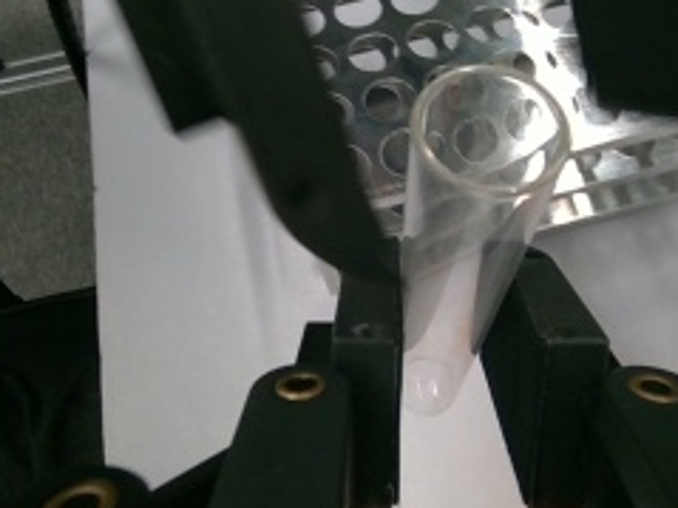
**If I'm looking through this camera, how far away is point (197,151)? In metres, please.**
approx. 0.314 m

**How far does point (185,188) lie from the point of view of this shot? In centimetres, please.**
approx. 30.6 cm

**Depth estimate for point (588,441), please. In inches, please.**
approx. 2.9 in

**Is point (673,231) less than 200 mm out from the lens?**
no

